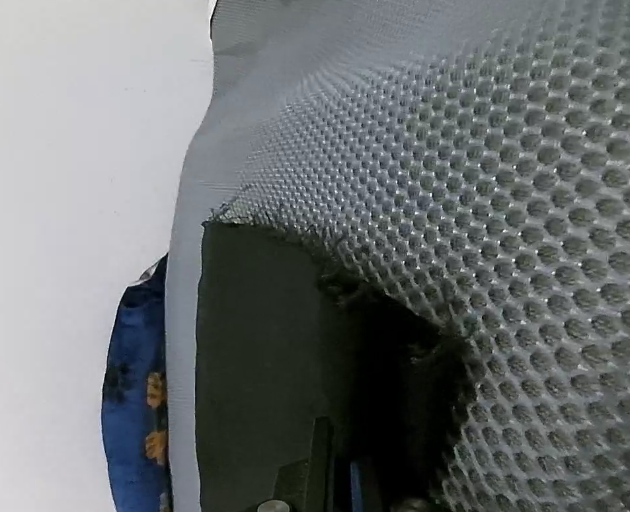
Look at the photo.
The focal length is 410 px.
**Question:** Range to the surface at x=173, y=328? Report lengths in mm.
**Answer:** It's 521 mm away.

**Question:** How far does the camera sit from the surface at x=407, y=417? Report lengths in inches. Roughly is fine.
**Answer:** Its depth is about 4 in.

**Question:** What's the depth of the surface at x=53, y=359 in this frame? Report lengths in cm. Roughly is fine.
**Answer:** I'd estimate 58 cm.

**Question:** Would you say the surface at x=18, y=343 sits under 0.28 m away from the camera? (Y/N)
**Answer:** N

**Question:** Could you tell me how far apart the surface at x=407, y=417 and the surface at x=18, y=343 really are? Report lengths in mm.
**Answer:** That's roughly 695 mm.

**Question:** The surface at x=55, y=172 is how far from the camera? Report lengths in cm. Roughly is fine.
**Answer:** About 53 cm from the camera.

